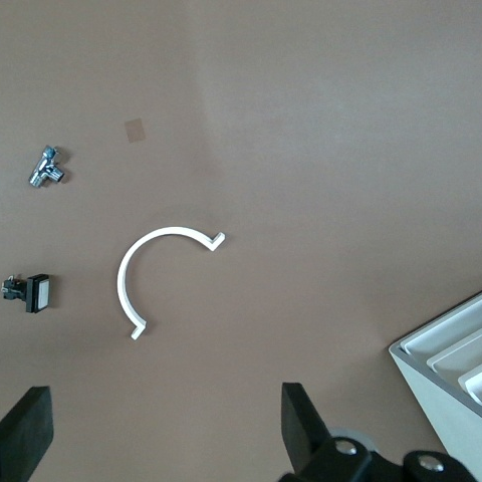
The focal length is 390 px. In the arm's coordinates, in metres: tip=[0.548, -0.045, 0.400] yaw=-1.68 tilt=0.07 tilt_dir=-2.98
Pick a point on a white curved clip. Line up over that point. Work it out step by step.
White curved clip: at (182, 231)
Spot straight below the gripper: (180, 246)
Offset right in the image ~ 0.003 m
Offset up in the image ~ 0.022 m
Image right, in the arm's axes = (cos(yaw), sin(yaw)) = (cos(-1.68), sin(-1.68)) = (-0.109, -0.994)
Image up, in the arm's axes = (-sin(yaw), cos(yaw)) = (0.994, -0.109)
Move = offset right * image right + offset up * image up = 0.003 * (-0.109, -0.994) + 0.022 * (0.994, -0.109) = (0.022, -0.005) m
Goal = tip + move = (0.548, -0.045) + (0.022, -0.005) = (0.570, -0.050) m
Length of the move = sqrt(0.022**2 + (-0.005)**2) = 0.023 m
Lined up before the move (within 0.02 m)? 0.023 >= 0.02, so no
